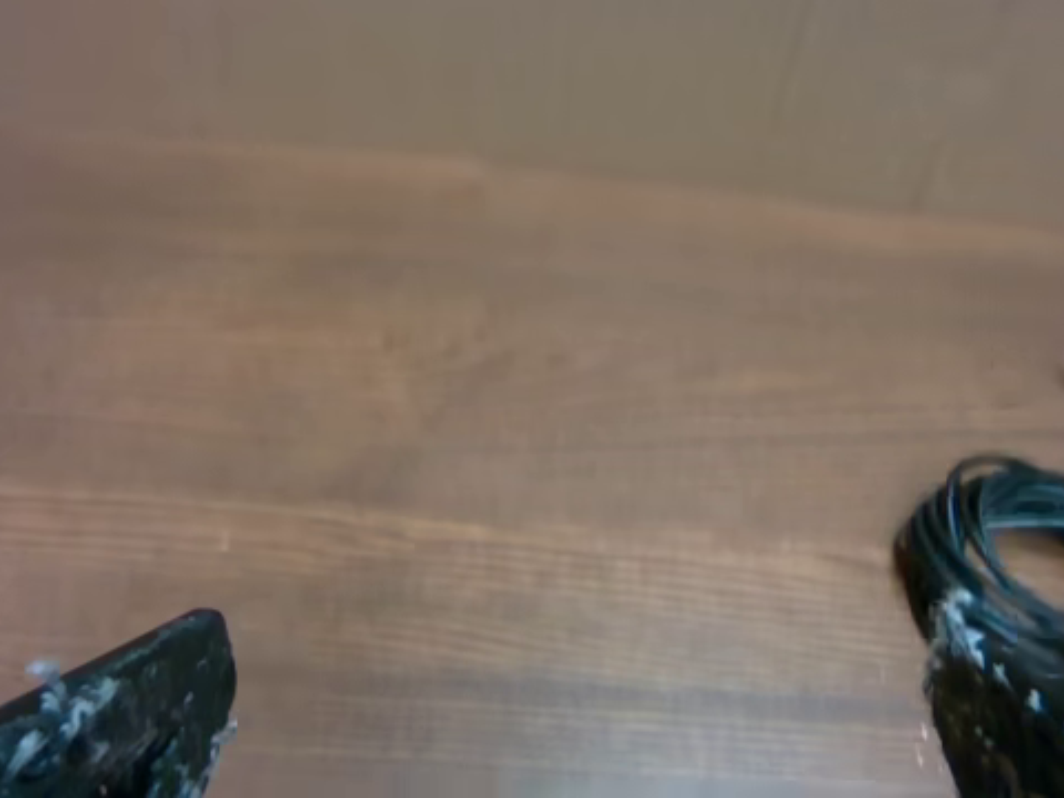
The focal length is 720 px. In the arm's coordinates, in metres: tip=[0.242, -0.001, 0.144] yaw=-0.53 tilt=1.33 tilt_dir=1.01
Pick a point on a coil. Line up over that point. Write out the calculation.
Coil: pixel (1058, 564)
Spot straight below the gripper: below the image
Offset right in the image ≈ 0.234 m
Offset up in the image ≈ 0.152 m
Image right, in the arm's axes = (cos(yaw), sin(yaw)) = (cos(-0.53), sin(-0.53)) = (0.863, -0.506)
Image up, in the arm's axes = (-sin(yaw), cos(yaw)) = (0.506, 0.863)
Move = offset right × image right + offset up × image up = 0.234 × (0.863, -0.506) + 0.152 × (0.506, 0.863) = (0.279, 0.013) m
New position = tip + move = (0.242, -0.001) + (0.279, 0.013) = (0.521, 0.012) m
Length of the move = √(0.279² + 0.013²) = 0.279 m
Lined up before moving (within 0.02 m)? 0.279 ≥ 0.02, so no
